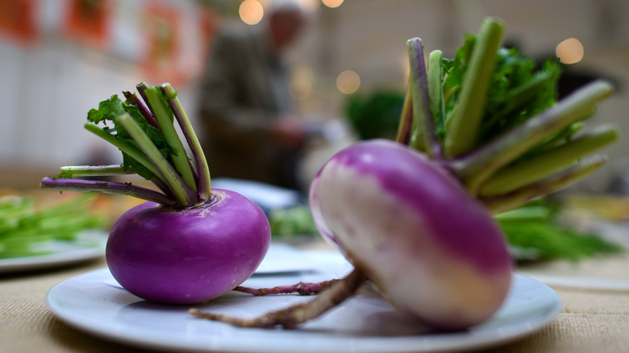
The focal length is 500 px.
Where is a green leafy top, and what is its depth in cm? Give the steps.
Pixel: (501, 119)
Edges: (410, 79), (602, 164)
Size in pixels = sqrt((602 - 410)^2 + (164 - 79)^2) = 210 px
Real size: about 8.5 cm
Distance = focal length * real size / size in pixels = 500 * 8.5 / 210 = 20.2 cm
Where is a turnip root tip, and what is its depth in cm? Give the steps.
Pixel: (296, 309)
Edges: (189, 313), (364, 282)
Size in pixels = sqrt((364 - 189)^2 + (313 - 282)^2) = 178 px
Real size: about 6.7 cm
Distance = focal length * real size / size in pixels = 500 * 6.7 / 178 = 18.8 cm
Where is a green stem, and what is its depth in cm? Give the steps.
Pixel: (527, 134)
Edges: (460, 178), (610, 85)
Size in pixels = sqrt((610 - 460)^2 + (178 - 85)^2) = 176 px
Real size: about 6.6 cm
Distance = focal length * real size / size in pixels = 500 * 6.6 / 176 = 18.8 cm
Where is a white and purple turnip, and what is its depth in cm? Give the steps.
Pixel: (449, 183)
Edges: (291, 325), (559, 70)
Size in pixels = sqrt((559 - 291)^2 + (325 - 70)^2) = 370 px
Real size: about 14.1 cm
Distance = focal length * real size / size in pixels = 500 * 14.1 / 370 = 19.1 cm
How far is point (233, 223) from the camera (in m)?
0.237
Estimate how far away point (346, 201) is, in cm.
19.2
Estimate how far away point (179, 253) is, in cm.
22.4
